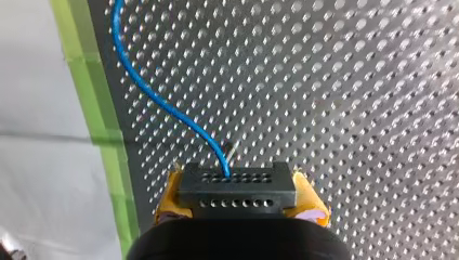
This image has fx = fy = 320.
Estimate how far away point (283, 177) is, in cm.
11.7
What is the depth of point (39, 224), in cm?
59.9
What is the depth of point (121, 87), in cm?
40.7
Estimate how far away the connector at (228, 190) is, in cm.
11.0
